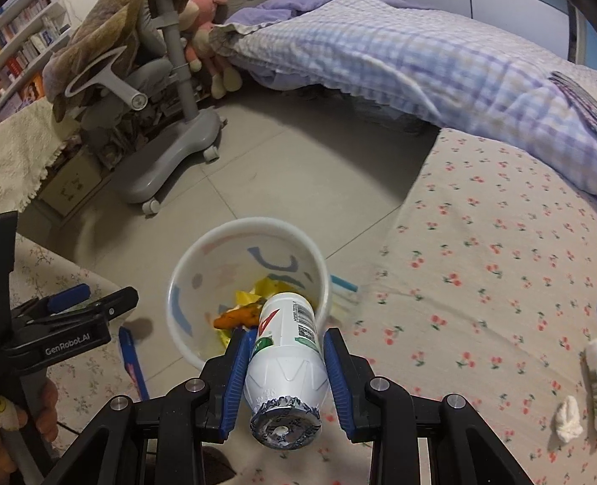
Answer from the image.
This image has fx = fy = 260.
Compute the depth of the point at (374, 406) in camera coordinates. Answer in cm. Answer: 6.4 centimeters
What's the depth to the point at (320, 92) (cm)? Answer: 109.1 centimeters
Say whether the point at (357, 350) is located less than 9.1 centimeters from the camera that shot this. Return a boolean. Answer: false
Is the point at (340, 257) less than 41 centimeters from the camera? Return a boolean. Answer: false
